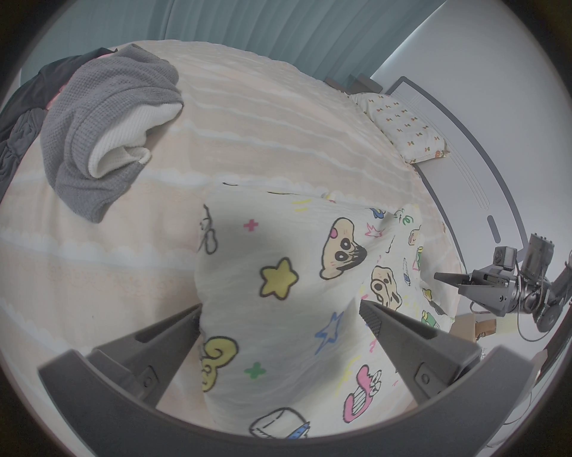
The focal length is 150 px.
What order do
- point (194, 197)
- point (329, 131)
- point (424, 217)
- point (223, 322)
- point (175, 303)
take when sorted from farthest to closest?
1. point (424, 217)
2. point (329, 131)
3. point (194, 197)
4. point (175, 303)
5. point (223, 322)

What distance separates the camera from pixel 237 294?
0.069m

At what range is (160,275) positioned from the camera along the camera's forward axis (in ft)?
0.277

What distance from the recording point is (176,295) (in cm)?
8.4

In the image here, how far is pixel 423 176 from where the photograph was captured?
0.795 metres

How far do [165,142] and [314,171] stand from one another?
182mm

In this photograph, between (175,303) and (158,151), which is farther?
(158,151)

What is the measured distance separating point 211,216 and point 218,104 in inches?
8.66

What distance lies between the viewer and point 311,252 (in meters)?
0.100

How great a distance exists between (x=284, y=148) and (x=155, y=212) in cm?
16.9

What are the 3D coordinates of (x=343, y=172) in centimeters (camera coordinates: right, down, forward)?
(9.7, -9.3, 23.9)

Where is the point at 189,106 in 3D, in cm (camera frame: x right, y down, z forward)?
(-13.3, -16.9, 15.8)

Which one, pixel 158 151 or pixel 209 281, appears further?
pixel 158 151

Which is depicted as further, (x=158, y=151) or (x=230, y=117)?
(x=230, y=117)

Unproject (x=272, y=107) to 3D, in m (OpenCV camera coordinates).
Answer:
(-0.025, -0.233, 0.250)

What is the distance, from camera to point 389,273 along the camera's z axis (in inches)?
5.05

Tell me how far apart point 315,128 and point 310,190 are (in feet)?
0.610

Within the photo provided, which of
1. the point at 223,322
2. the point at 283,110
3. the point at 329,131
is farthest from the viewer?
the point at 329,131

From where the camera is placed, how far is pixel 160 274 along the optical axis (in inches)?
3.33

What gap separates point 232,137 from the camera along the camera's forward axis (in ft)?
0.545

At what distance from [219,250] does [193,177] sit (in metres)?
0.088

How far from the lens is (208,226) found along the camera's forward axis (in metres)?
0.086

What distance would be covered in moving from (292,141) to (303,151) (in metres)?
0.025
